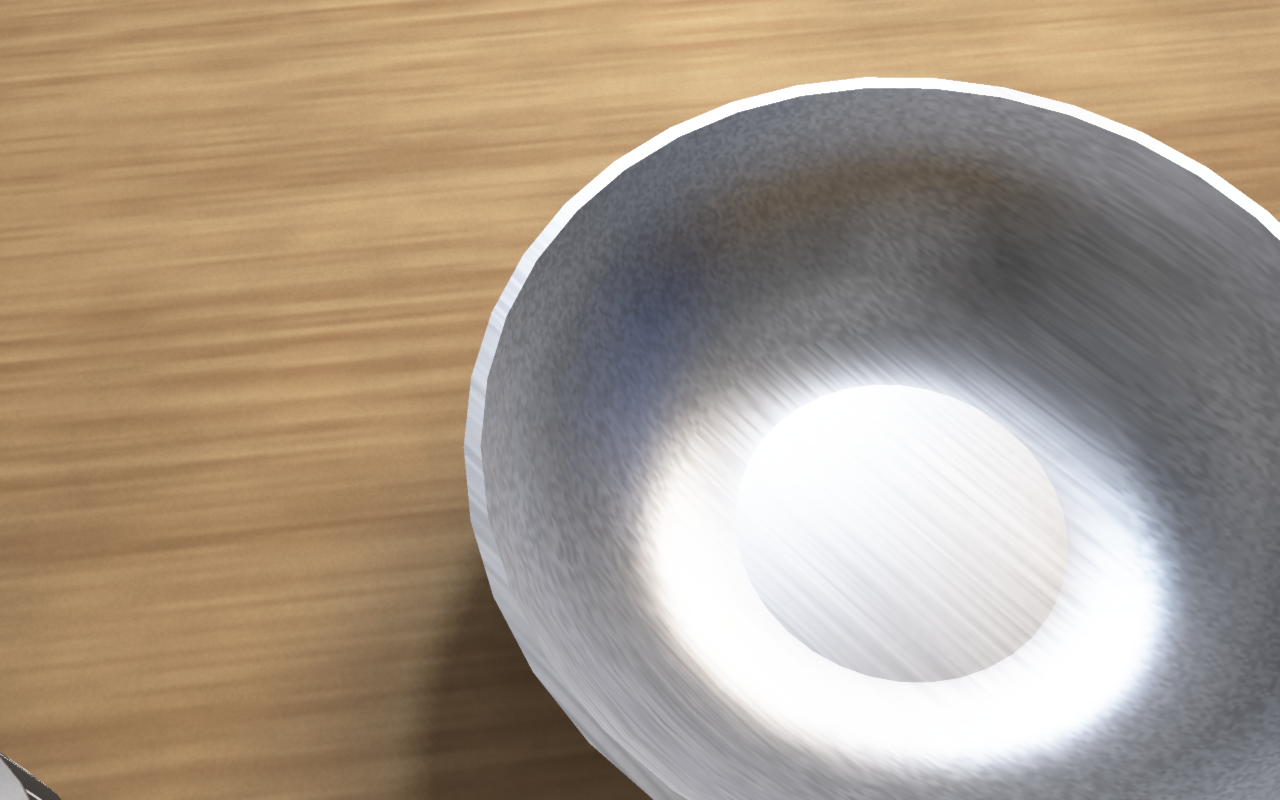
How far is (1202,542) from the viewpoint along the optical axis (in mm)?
257

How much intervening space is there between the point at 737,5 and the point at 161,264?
167 millimetres

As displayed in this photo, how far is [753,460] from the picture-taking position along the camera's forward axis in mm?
277

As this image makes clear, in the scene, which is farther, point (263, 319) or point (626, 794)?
point (263, 319)

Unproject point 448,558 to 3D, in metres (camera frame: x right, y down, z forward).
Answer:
(-0.040, 0.033, 0.270)

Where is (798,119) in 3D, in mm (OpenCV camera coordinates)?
(34, -60, 278)

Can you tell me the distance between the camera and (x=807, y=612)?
25.8cm

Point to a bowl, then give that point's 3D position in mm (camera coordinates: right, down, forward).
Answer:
[895,456], at (55, 12, 277)

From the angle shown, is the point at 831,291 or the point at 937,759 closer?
the point at 937,759

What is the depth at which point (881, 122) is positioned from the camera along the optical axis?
28.1cm

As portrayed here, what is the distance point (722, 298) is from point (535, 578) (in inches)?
3.34

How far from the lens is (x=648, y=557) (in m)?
0.260

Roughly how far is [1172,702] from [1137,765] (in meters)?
0.016

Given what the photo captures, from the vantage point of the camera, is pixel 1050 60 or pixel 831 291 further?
pixel 1050 60

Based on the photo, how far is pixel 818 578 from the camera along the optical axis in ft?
0.860

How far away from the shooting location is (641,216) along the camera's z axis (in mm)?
273

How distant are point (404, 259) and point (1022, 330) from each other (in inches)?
5.68

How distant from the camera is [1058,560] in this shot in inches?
10.38
